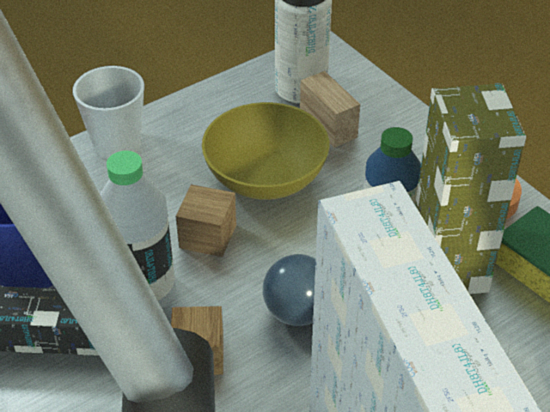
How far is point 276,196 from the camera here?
3.309ft

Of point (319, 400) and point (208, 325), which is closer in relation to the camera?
point (319, 400)

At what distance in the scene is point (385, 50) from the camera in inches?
102.85

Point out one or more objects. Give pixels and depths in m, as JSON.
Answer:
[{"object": "ball", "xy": [290, 289], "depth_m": 0.883}, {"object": "cup", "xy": [114, 121], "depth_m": 1.040}]

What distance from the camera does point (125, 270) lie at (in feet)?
2.00

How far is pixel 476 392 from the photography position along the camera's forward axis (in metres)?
0.54

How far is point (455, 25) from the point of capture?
269.2 centimetres

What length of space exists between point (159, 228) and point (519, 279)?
1.171ft

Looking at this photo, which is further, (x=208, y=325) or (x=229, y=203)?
(x=229, y=203)

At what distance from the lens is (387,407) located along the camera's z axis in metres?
0.60

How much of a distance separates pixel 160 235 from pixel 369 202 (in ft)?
0.96

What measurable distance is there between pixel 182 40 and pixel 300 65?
5.189 ft

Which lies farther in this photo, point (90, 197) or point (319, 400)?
point (319, 400)

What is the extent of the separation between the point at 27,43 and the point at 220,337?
6.415 ft

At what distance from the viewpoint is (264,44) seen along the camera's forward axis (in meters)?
2.63

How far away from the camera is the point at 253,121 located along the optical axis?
1091 mm

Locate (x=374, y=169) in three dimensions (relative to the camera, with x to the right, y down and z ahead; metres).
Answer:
(0.095, -0.035, 0.946)

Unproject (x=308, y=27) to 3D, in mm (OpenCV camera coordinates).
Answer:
(37, -195, 1077)
